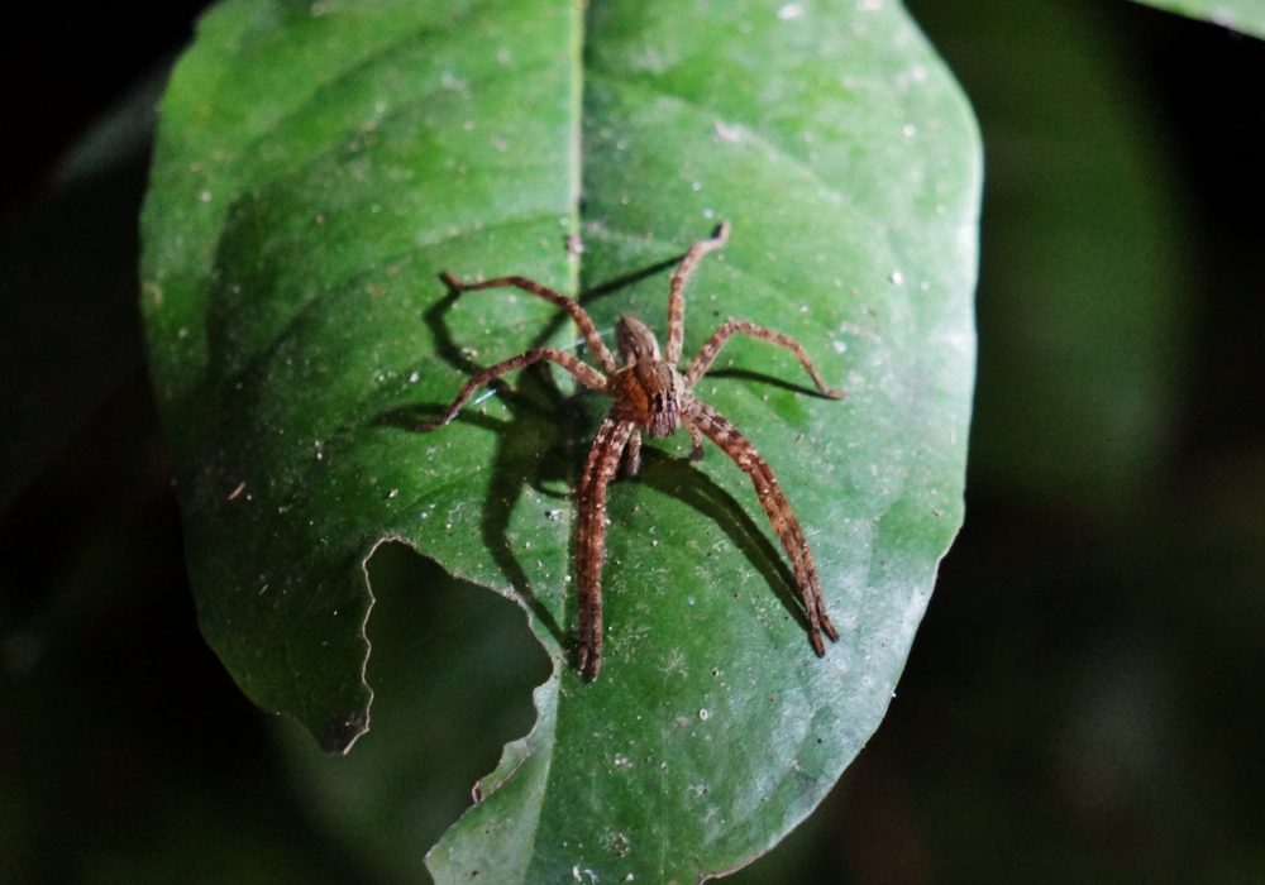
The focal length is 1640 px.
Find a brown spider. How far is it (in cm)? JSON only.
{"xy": [653, 416], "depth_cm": 22.0}
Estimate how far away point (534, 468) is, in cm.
20.7
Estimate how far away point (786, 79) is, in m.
0.242
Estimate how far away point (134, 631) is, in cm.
28.7
